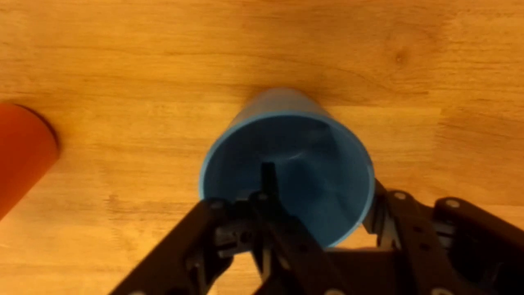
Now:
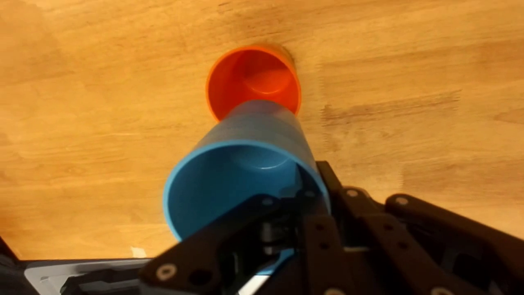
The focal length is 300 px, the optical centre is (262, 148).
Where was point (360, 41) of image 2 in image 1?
[147, 125]
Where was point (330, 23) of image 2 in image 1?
[104, 96]
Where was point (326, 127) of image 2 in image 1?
[114, 221]
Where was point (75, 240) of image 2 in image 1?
out of view
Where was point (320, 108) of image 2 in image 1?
[104, 198]
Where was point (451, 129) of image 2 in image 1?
hidden
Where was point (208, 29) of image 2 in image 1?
out of view
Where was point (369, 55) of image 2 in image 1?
[160, 145]
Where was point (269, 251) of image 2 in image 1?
on the gripper
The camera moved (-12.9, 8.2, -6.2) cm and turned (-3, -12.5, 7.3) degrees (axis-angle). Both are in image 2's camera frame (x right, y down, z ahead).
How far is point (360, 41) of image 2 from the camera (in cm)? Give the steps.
In image 1: (147, 125)
Lens distortion: small
Corrected for the turn = (147, 125) rotated by (3, 12.5, -7.3) degrees = (214, 121)
Shift in x = 214 - 360 = -146 px
Pixels from centre = 214 - 262 = -48 px
Depth = (focal length * move right - pixels from centre * move ahead) / shift = (300 * (-12.9) - (-48) * (-6.2)) / (-146) = (-3870 - 297.6) / (-146) = -4167.6 / (-146) = 28.5 cm
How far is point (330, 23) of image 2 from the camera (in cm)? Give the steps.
In image 1: (104, 96)
Lens distortion: small
Corrected for the turn = (104, 96) rotated by (3, 12.5, -7.3) degrees = (173, 100)
Shift in x = 173 - 330 = -157 px
Pixels from centre = 173 - 262 = -89 px
Depth = (focal length * move right - pixels from centre * move ahead) / shift = (300 * (-12.9) - (-89) * (-6.2)) / (-157) = (-3870 - 551.8) / (-157) = -4421.8 / (-157) = 28.2 cm
